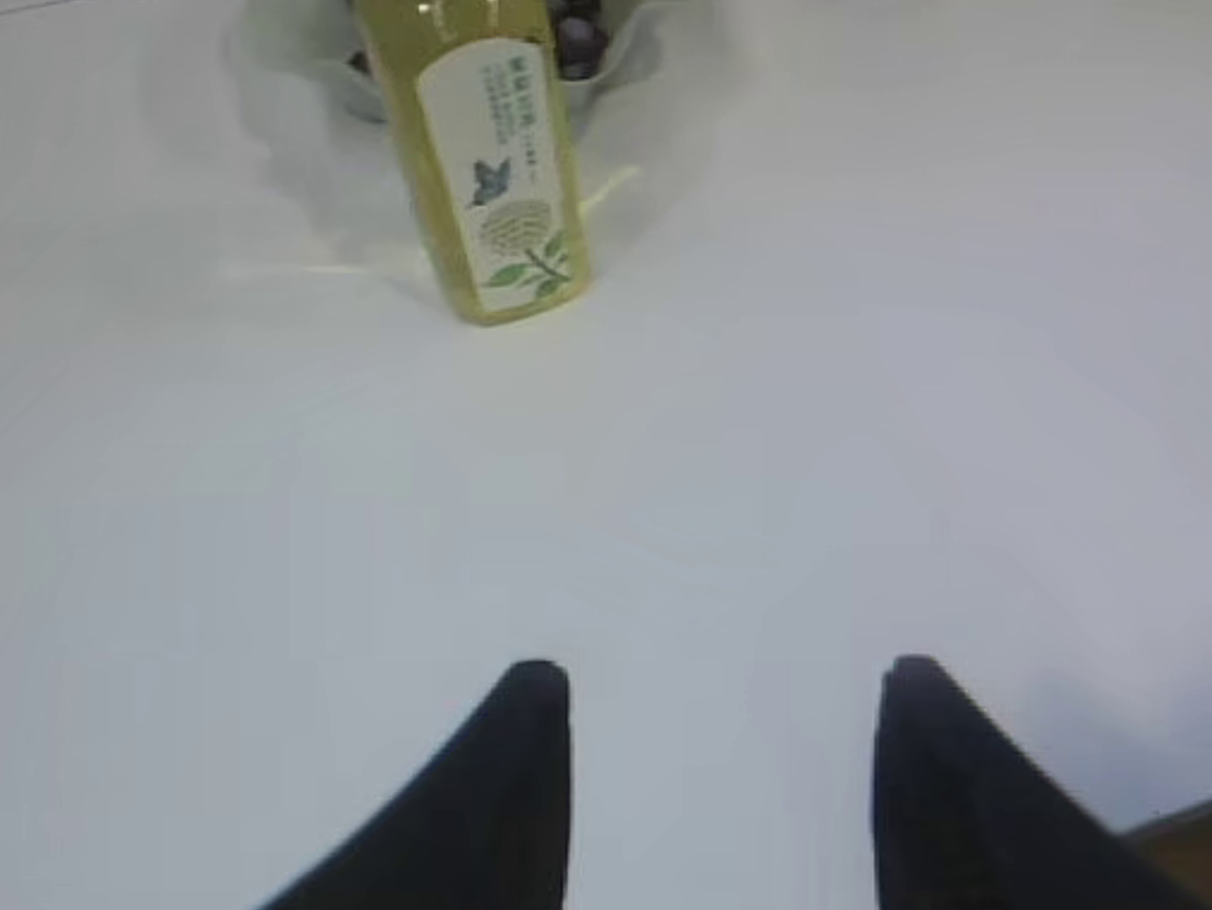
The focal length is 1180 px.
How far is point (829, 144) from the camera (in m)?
0.55
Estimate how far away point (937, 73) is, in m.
0.58
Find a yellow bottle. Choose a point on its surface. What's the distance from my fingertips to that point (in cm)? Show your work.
Where the fingertips would meet: at (723, 740), depth ≈ 12.0 cm
Yellow bottle: at (451, 3), depth ≈ 37.7 cm
Forward = object depth − fingertip depth = 37.7 − 12.0 = 25.7 cm
Right of the fingertips ≈ -8.2 cm
Down from the fingertips ≈ -16.8 cm
Straight-line distance = √(forward² + right² + down²) = √(25.7² + (-8.2)² + (-16.8)²) = 31.8 cm
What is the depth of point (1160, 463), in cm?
43.4
